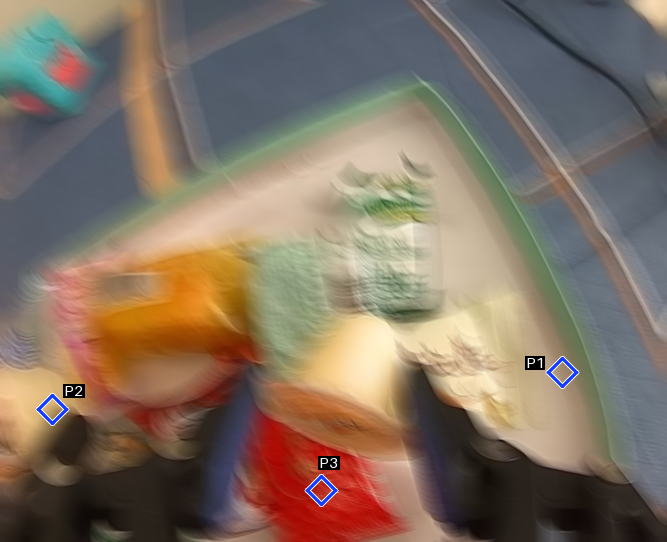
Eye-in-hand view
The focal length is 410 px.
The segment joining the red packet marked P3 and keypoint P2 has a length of 12.3 cm.
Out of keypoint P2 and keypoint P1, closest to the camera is keypoint P2.
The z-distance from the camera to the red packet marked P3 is 17.0 cm.
